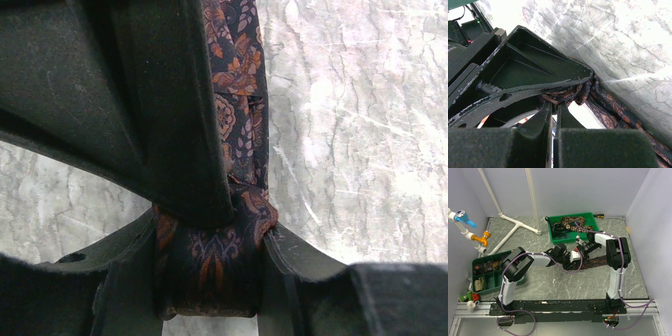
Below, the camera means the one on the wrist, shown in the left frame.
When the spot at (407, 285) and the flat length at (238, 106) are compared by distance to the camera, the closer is the spot at (407, 285).
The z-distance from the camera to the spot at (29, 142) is 3 inches.
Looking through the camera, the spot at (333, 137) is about 6 inches away.
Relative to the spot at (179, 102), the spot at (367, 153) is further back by 3 inches.
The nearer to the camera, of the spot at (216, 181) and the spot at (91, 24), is the spot at (91, 24).
